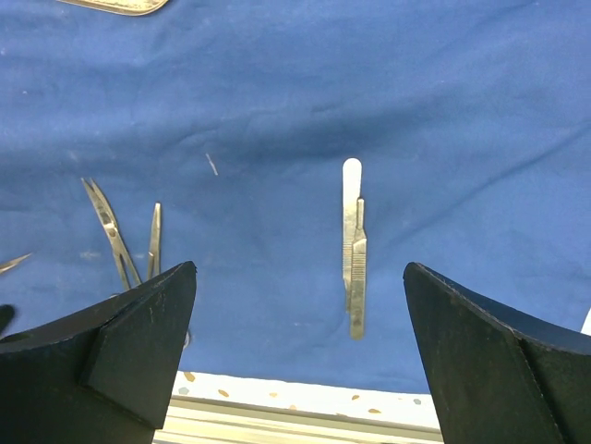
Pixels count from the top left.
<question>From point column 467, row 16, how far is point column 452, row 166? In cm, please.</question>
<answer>8.0</answer>
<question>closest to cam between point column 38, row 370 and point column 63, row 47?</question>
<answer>point column 38, row 370</answer>
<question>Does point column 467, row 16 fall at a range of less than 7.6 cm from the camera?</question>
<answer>no</answer>
